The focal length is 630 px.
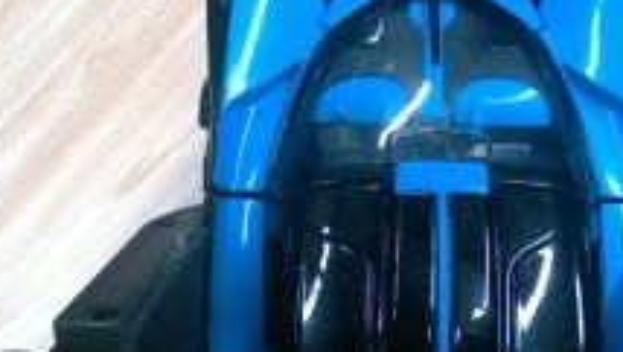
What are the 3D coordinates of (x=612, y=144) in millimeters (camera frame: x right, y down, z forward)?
(37, -4, 75)

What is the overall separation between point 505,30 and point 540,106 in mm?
11

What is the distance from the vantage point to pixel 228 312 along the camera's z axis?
0.077 meters

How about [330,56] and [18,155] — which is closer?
[330,56]

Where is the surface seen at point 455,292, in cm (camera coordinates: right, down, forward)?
(1.7, 1.3, 7.1)

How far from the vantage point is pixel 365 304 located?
0.074m

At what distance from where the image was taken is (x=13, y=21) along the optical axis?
1.123 ft

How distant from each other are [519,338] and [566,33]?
38 mm

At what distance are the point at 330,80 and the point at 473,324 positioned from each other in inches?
1.36

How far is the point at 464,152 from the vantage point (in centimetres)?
7.6

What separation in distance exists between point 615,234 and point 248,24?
0.172 ft

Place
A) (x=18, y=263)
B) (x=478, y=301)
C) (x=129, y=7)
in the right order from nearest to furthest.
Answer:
(x=478, y=301) → (x=18, y=263) → (x=129, y=7)

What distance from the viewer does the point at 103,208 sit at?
301 mm

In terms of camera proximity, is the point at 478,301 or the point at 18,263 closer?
the point at 478,301

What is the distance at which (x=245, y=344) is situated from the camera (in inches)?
2.97

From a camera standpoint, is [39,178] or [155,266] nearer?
[155,266]

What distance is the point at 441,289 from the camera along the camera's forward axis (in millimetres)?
71

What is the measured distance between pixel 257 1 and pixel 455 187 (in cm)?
3.4

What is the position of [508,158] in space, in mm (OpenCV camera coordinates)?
(24, -2, 76)

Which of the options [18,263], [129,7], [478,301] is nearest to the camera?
[478,301]

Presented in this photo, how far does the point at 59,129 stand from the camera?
0.318m

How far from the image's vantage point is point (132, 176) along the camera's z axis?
0.304 m
